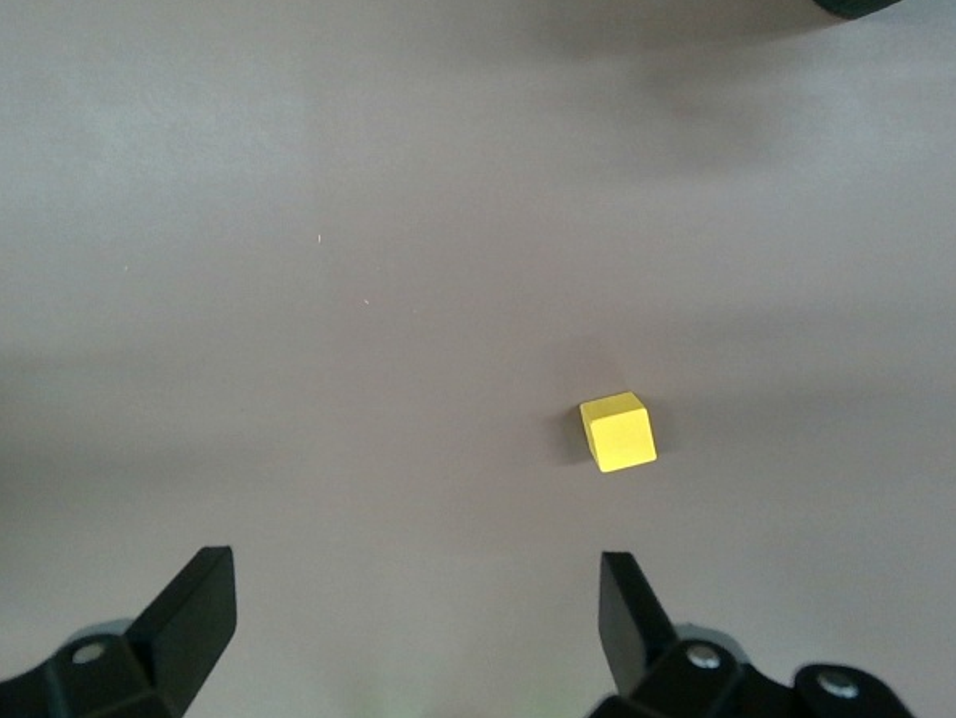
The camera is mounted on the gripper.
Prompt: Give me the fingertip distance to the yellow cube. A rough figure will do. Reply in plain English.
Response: The yellow cube is 384 millimeters away.

